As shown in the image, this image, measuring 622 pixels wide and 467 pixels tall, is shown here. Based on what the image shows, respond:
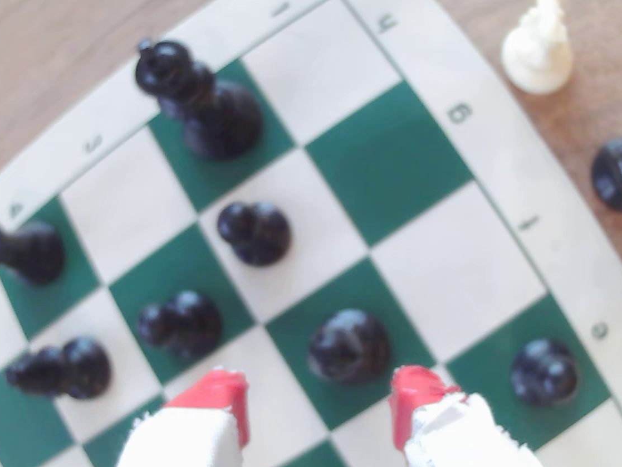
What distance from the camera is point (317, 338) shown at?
0.520ft

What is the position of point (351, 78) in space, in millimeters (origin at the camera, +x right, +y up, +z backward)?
(12, 47, -204)

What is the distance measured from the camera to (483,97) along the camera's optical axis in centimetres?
19.5

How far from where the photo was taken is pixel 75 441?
204 mm

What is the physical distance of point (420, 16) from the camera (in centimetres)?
20.3

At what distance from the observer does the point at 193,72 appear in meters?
0.164

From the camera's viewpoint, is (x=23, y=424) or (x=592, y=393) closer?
(x=592, y=393)

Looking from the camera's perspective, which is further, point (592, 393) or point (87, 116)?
point (87, 116)

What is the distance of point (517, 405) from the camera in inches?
7.14

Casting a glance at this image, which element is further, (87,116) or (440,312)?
(87,116)

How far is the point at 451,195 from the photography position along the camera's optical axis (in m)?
0.193

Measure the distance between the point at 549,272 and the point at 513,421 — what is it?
43mm

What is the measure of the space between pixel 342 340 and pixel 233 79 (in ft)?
0.315

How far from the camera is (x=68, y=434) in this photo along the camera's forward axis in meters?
0.205

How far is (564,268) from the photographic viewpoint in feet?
0.605

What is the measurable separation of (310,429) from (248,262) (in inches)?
2.02

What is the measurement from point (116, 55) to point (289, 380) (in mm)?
124

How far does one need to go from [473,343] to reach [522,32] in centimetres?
9.1

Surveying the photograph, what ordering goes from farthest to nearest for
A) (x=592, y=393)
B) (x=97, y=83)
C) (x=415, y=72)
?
(x=97, y=83), (x=415, y=72), (x=592, y=393)

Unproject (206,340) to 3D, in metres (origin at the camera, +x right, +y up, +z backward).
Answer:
(-0.030, -0.031, -0.195)

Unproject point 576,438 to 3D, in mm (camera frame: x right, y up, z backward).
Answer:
(76, -58, -176)

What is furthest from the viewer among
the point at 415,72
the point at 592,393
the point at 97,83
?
the point at 97,83

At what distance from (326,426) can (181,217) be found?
0.249 feet
